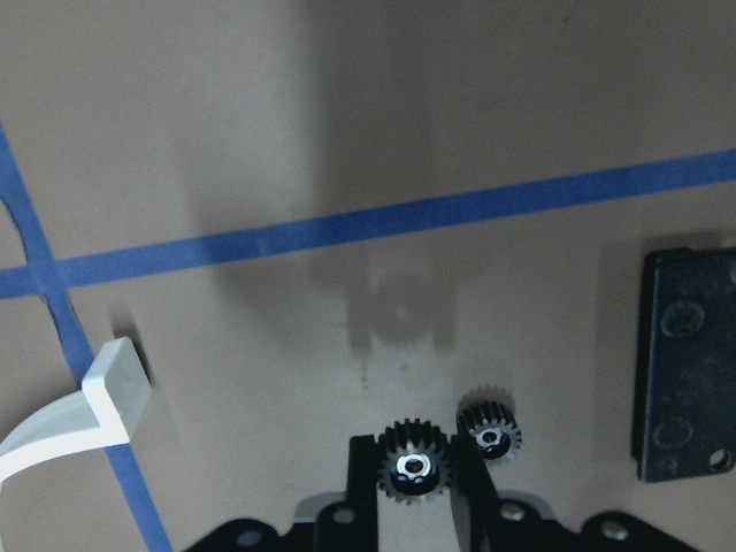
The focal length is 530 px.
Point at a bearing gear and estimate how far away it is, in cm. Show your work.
Location: (415, 472)
Edges: (415, 421), (415, 503)
Span in pixels = 503 - 421 = 82 px
True span ≈ 2.3 cm
Distance from the camera = focal length * true span / span in pixels = 530 * 2.3 / 82 = 14.9 cm
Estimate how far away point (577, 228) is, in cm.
17.1
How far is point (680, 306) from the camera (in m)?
0.176
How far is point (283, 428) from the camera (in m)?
0.194
